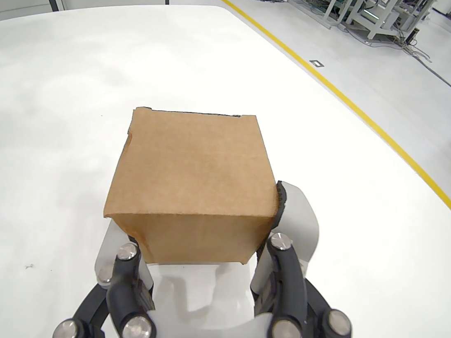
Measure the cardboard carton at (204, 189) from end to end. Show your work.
True span ~ 8.0 cm
Edge pixels: (111, 183), (277, 194)
Span in pixels = sqrt((277 - 111)**2 + (194 - 183)**2) = 166 px
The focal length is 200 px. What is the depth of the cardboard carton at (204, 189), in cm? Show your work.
Distance = focal length * true span / span in pixels = 200 * 8.0 / 166 = 9.6 cm
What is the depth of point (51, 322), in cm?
13.2
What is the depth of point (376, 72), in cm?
206.9
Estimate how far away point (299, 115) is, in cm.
29.7
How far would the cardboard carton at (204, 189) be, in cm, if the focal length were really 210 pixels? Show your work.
Distance = focal length * true span / span in pixels = 210 * 8.0 / 166 = 10.1 cm
